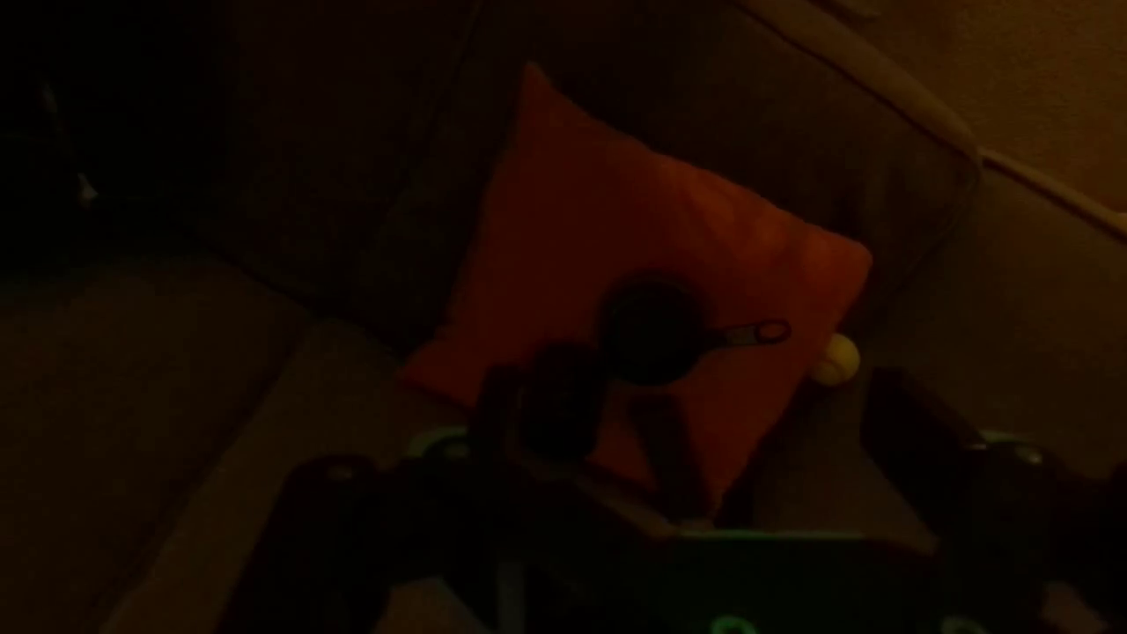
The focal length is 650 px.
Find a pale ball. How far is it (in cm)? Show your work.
Pixel: (836, 359)
Edge pixels: (825, 386), (852, 341)
Span in the image = sqrt((852 - 825)^2 + (386 - 341)^2) = 52 px
Real span ≈ 6.3 cm
Depth = focal length * real span / span in the image = 650 * 6.3 / 52 = 78.8 cm
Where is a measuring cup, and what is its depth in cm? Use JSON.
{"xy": [654, 331], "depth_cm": 62.5}
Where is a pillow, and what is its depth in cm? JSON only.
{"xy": [600, 210], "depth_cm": 63.8}
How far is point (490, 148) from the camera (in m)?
0.75
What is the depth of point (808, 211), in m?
0.74
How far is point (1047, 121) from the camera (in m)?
1.17
